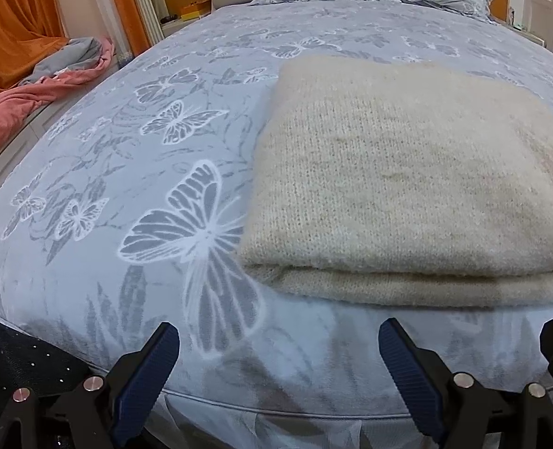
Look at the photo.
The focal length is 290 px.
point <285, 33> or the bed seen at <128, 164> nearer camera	The bed seen at <128, 164>
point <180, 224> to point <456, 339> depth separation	79mm
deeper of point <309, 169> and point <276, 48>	Point <276, 48>
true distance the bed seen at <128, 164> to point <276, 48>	369mm
